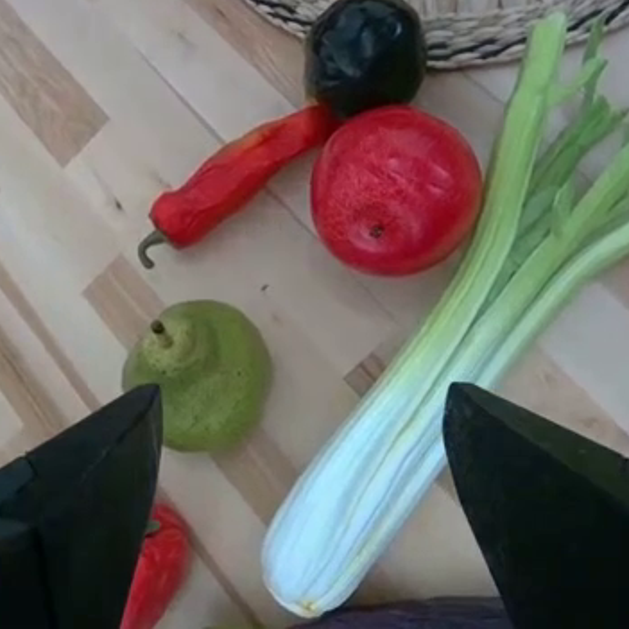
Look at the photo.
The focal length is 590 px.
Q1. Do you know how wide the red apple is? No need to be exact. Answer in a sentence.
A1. Side to side, the width of the red apple is about 76 mm.

